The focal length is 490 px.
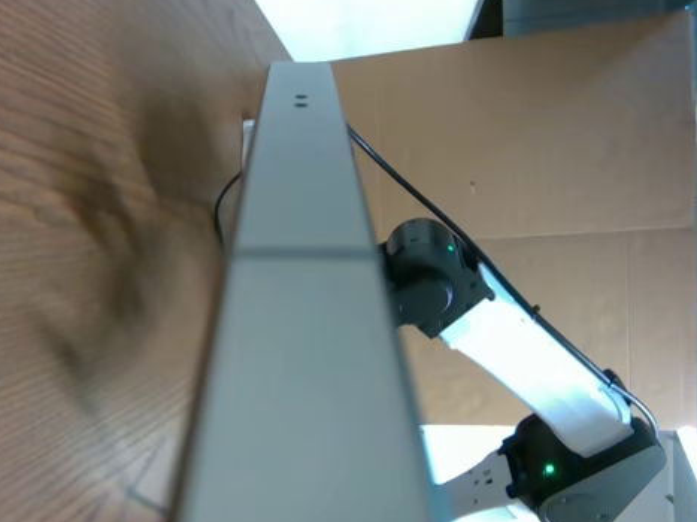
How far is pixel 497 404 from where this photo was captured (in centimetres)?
107.1

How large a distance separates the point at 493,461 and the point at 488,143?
72.4cm

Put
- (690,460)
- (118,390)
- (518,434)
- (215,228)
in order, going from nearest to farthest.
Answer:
(118,390), (518,434), (215,228), (690,460)

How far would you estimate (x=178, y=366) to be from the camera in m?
0.433

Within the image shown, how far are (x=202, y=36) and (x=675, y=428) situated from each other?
1137 mm

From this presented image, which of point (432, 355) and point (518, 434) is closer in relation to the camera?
point (518, 434)

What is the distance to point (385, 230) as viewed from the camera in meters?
1.072

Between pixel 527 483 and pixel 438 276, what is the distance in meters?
0.233

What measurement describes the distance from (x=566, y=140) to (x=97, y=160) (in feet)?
3.091

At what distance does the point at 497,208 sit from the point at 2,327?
3.158 feet

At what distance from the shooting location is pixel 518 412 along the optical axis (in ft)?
3.491

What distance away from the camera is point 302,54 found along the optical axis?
103.7 cm

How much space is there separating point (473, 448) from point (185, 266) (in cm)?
86.7

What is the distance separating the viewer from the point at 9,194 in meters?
0.242

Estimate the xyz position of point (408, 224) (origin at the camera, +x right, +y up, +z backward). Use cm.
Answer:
(4.6, 2.9, -38.6)

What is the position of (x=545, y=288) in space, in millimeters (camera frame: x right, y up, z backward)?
(410, -58, -1051)

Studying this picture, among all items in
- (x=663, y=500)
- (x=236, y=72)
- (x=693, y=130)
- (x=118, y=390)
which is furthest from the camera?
(x=663, y=500)

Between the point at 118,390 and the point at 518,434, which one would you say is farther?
the point at 518,434

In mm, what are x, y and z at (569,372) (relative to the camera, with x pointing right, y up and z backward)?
(170, -86, -389)

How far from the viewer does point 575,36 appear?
0.995m

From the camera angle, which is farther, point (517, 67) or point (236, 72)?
point (517, 67)

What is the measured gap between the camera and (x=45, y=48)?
0.274m

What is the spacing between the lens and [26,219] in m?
0.253
